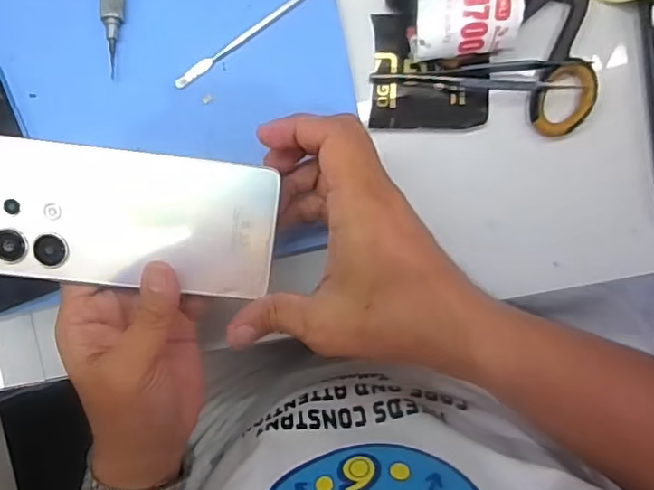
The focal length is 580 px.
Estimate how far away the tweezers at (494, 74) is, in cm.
36.8
